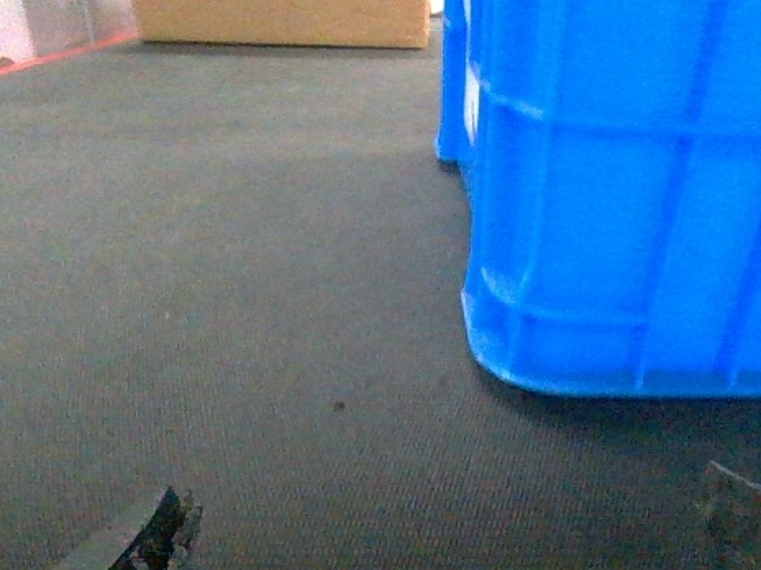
How much left-right adjustment before the fingers are lined up with the blue crate?
=> Right: 2.6 inches
fingertips to the blue crate, forward component along the tool axis only?
=> Roughly 4.4 inches
In the eye-in-hand camera, how far vertically is the blue crate from the gripper's approach line?
=> Up: 1.3 inches
